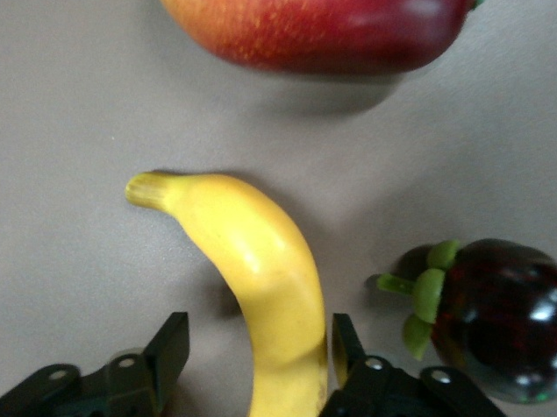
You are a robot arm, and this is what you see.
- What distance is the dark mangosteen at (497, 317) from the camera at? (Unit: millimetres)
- 120 mm
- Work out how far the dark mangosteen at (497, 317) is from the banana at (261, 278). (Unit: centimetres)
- 8.8 cm
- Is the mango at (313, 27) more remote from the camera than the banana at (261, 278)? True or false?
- False
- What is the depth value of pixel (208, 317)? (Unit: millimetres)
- 180 mm
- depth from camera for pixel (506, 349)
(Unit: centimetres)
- 11.7 cm
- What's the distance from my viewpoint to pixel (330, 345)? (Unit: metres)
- 0.175 m
